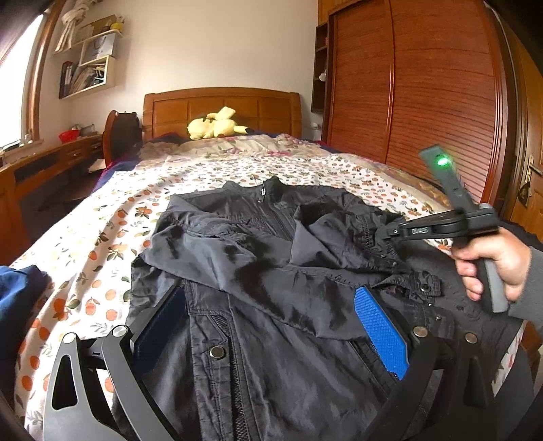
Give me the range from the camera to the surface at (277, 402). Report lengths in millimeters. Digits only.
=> 127
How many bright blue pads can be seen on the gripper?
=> There are two bright blue pads.
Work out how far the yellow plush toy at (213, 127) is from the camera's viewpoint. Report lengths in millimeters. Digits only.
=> 1487
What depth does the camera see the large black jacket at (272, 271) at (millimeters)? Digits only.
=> 264
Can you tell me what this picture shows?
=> It shows a bedroom where dark clothing is spread out on a patterned bed, with a gripper in the foreground and a hand holding a device on the right.
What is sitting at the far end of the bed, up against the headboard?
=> A yellow plush toy
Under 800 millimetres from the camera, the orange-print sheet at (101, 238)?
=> yes
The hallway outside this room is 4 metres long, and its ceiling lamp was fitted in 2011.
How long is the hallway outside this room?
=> The hallway is 4 metres long.
